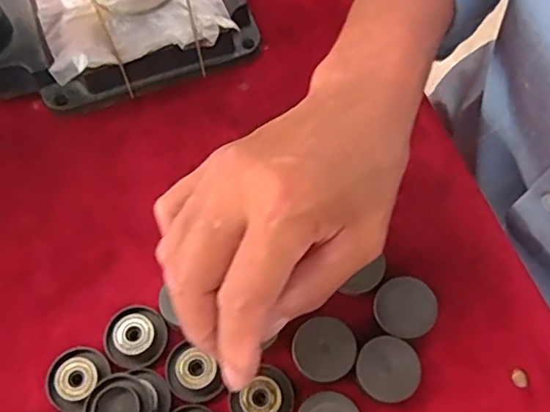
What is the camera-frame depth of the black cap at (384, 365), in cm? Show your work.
Edge pixels: (389, 335), (389, 403)
Real size parallel to the image plane ≈ 3.6 cm
Apparent size = 403 - 335 = 68 px
Focal length ≈ 580 px
Distance from the camera = focal length · real size / apparent size = 580 · 3.6 / 68 = 30.7 cm
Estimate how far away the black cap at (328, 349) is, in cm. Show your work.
Edge pixels: (324, 316), (324, 382)
Real size parallel to the image plane ≈ 3.5 cm
Apparent size = 382 - 316 = 66 px
Distance from the camera = focal length · real size / apparent size = 580 · 3.5 / 66 = 30.8 cm
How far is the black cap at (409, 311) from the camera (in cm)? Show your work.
Edge pixels: (373, 307), (438, 307)
Real size parallel to the image plane ≈ 3.5 cm
Apparent size = 438 - 373 = 65 px
Distance from the camera = focal length · real size / apparent size = 580 · 3.5 / 65 = 31.2 cm
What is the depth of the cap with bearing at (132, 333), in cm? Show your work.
Edge pixels: (103, 337), (168, 337)
Real size parallel to the image plane ≈ 3.5 cm
Apparent size = 168 - 103 = 65 px
Distance from the camera = focal length · real size / apparent size = 580 · 3.5 / 65 = 31.2 cm
